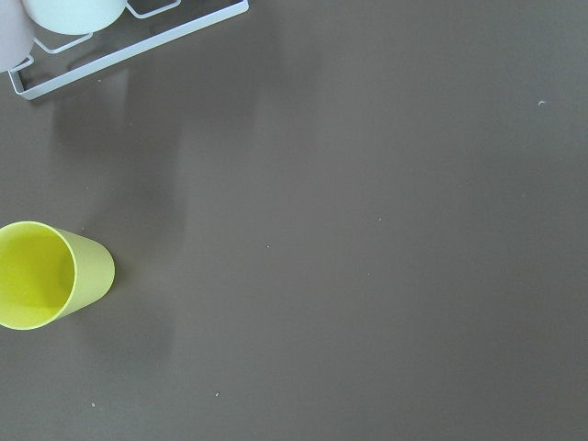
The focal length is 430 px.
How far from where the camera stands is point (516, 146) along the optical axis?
0.375m

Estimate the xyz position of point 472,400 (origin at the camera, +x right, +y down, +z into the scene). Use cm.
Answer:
(15.0, 14.9, 35.9)

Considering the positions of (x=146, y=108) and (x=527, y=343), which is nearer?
(x=527, y=343)

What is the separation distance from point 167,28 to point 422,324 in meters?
0.352

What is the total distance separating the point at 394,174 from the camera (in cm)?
37.8

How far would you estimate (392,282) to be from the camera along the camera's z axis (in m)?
0.370

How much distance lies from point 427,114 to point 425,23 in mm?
85

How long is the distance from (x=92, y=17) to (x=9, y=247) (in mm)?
179

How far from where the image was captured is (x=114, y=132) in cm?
39.2

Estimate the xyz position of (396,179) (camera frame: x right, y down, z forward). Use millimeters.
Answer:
(90, -38, 377)

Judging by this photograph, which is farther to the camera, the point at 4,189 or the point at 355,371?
the point at 4,189

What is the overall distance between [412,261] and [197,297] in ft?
0.625

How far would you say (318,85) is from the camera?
0.387 metres

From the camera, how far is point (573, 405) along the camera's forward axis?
1.165ft

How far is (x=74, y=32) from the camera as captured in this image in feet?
1.009

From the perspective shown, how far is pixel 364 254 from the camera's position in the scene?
1.224 feet

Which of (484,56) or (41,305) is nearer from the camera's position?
(41,305)

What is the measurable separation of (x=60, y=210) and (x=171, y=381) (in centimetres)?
18.4

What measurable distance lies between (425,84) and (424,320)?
0.685 feet

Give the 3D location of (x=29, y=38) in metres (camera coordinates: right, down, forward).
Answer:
(-0.184, -0.129, 0.296)

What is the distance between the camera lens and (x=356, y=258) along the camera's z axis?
1.224 feet
